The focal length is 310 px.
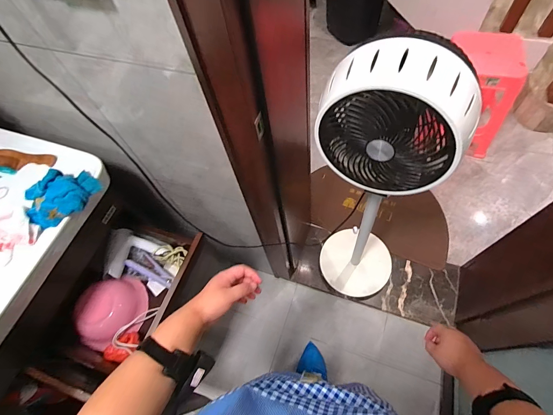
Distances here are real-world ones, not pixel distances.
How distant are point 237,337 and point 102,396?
0.960 meters

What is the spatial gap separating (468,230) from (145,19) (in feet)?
4.891

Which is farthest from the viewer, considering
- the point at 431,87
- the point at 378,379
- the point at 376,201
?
the point at 378,379

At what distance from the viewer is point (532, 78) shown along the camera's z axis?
1562mm

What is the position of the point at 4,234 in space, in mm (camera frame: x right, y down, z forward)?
(-552, 55, 634)

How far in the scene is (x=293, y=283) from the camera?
1376 millimetres

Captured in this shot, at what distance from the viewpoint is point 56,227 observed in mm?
651

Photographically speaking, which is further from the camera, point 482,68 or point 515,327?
point 482,68

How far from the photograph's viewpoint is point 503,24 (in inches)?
58.16

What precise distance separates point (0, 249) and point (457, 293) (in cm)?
147.8

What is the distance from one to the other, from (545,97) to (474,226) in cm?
77.4

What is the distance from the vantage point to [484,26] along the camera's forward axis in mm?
1660

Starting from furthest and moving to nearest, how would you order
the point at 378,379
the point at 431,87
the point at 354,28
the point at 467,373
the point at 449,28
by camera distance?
the point at 354,28, the point at 449,28, the point at 378,379, the point at 467,373, the point at 431,87

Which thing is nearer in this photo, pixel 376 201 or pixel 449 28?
pixel 376 201

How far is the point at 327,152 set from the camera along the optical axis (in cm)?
57.9

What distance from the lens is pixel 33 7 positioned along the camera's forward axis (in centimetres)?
47.7

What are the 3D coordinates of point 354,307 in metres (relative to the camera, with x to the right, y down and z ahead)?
(0.336, 0.426, 1.301)

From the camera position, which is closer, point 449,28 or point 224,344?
point 224,344

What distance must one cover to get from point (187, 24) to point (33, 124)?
83.2 cm

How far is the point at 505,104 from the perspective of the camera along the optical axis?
4.278 feet

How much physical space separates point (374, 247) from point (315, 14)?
6.160 ft

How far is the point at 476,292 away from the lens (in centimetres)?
111.8

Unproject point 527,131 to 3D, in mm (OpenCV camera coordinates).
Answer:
(1332, -403, 1603)
